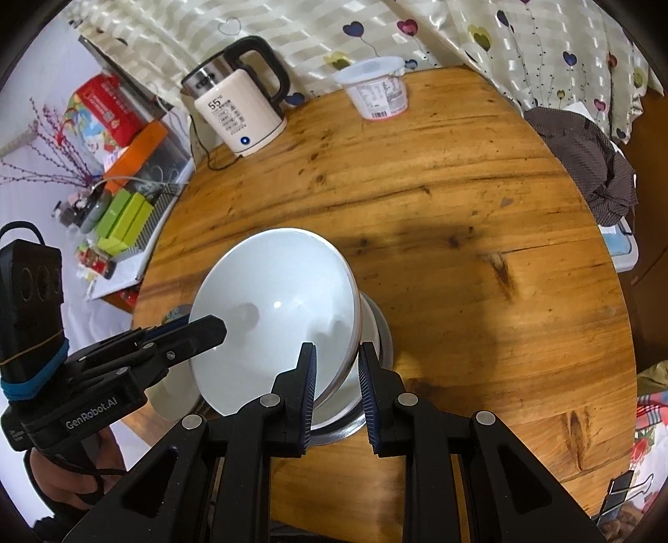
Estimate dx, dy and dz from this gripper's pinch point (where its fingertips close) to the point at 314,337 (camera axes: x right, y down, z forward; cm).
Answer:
(-1.3, -0.3, 2.8)

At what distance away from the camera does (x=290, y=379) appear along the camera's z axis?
9.0 cm

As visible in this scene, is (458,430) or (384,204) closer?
(458,430)

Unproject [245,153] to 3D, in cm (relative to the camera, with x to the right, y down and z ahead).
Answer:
(-19.2, -28.3, 48.4)

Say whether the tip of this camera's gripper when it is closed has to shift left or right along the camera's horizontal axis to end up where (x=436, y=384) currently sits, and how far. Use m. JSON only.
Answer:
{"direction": "right", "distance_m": 0.077}

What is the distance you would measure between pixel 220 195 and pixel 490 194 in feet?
1.50

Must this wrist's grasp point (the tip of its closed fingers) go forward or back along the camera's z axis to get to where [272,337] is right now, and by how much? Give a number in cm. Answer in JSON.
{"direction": "forward", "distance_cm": 3.9}

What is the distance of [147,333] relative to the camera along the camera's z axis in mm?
145

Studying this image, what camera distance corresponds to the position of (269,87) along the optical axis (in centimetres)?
42.9

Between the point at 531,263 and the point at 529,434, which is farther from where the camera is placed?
the point at 531,263

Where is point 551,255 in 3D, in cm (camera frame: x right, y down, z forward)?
(19.5, -2.4, 16.7)

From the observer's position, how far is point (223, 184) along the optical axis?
47.2 cm

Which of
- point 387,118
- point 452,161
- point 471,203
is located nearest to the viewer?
point 471,203

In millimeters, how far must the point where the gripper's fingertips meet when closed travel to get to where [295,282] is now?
59

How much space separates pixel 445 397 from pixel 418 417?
0.397 ft

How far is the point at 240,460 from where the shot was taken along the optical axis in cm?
5.1

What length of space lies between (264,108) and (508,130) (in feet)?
1.47

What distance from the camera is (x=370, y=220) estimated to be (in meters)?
0.27

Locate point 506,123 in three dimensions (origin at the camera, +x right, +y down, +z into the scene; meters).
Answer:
(0.246, -0.227, 0.249)

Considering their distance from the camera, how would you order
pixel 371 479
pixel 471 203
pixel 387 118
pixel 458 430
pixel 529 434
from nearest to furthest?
pixel 458 430 → pixel 529 434 → pixel 371 479 → pixel 471 203 → pixel 387 118

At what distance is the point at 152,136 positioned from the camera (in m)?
0.55

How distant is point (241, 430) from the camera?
62 millimetres

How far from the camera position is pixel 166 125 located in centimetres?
60.1

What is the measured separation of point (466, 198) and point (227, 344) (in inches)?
10.08

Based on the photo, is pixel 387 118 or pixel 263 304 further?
pixel 387 118

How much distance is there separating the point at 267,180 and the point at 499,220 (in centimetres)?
34.9

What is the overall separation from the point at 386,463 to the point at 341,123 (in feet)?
1.60
